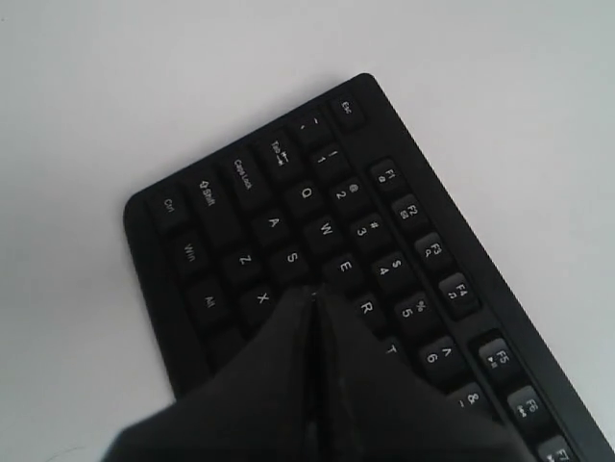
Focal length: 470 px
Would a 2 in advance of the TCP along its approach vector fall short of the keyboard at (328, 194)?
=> yes
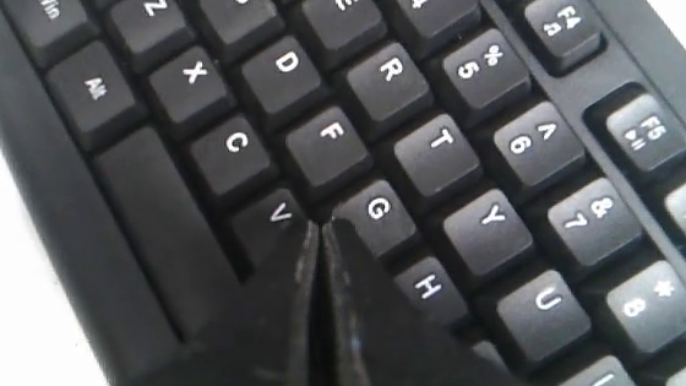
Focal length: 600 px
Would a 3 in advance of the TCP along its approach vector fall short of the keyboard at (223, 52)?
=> no
